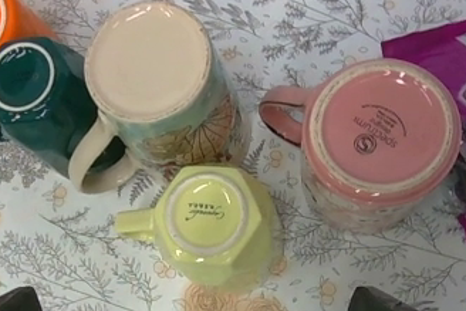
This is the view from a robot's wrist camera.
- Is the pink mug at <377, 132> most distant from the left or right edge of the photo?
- Left
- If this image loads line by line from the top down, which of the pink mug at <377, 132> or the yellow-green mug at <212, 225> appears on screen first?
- The pink mug
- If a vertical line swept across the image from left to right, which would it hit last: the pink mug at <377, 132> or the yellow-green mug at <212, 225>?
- The pink mug
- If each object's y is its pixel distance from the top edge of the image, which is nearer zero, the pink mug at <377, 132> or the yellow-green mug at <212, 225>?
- The pink mug
